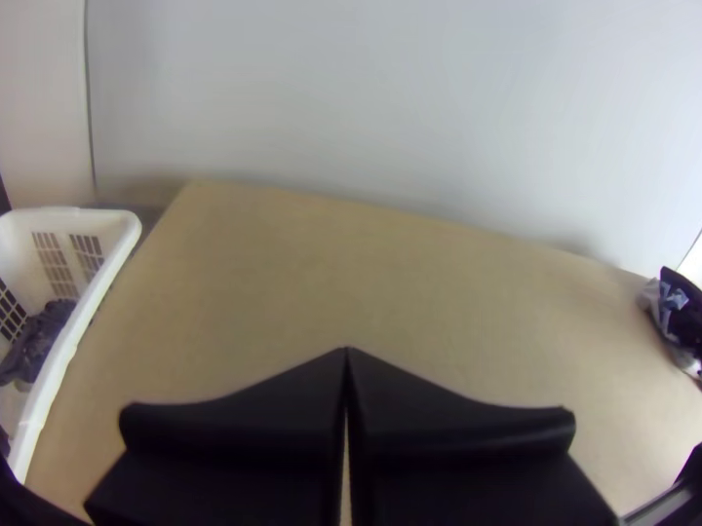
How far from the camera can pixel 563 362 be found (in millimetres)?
392

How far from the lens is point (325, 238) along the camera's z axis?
0.488m

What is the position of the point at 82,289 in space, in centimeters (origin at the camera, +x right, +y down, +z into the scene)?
(-51.7, 4.9, 49.5)

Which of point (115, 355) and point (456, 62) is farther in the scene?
point (456, 62)

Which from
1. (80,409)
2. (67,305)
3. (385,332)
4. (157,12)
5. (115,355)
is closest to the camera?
(80,409)

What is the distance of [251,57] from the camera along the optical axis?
0.515 metres

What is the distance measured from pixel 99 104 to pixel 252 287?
627 millimetres

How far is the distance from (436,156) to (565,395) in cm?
49.3

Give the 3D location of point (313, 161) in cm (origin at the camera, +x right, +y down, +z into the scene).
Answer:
(-7.5, -20.5, 65.3)

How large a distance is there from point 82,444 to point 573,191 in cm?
95.9

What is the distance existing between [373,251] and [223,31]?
0.489 m

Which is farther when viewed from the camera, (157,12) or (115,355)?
(157,12)

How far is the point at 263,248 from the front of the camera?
0.445 m

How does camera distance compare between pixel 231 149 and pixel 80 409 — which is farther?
pixel 231 149

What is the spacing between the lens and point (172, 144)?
62.5 cm

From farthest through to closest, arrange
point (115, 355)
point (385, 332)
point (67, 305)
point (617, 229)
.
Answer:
point (617, 229), point (67, 305), point (385, 332), point (115, 355)

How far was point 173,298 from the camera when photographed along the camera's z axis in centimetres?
35.1

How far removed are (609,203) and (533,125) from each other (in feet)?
1.088

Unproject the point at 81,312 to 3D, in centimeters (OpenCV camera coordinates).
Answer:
(-29.4, 5.2, 27.7)

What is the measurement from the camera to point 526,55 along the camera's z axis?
480 millimetres

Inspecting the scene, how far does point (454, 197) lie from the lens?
693mm

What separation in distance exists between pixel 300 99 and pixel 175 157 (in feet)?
1.019

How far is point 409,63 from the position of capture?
51.9 cm
